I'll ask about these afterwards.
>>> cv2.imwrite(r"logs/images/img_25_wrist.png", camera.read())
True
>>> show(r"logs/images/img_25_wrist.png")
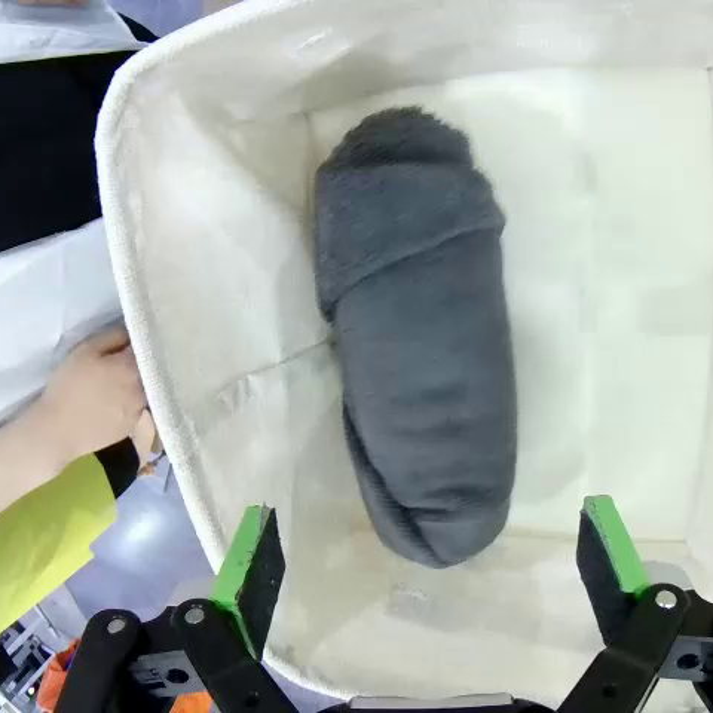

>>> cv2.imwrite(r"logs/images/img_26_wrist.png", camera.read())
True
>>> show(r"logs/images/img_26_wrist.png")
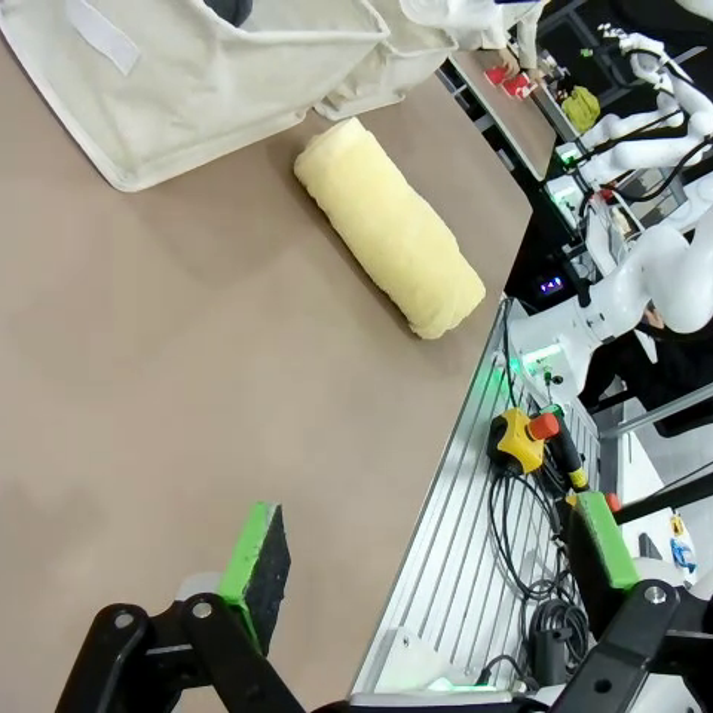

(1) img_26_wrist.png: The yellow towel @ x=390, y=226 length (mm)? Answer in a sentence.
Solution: The true length of the yellow towel @ x=390, y=226, not its pixel size, is 211 mm.
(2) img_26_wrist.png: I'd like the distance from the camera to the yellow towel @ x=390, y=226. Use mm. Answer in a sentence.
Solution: The distance between the camera and the yellow towel @ x=390, y=226 comes out to 457 mm.
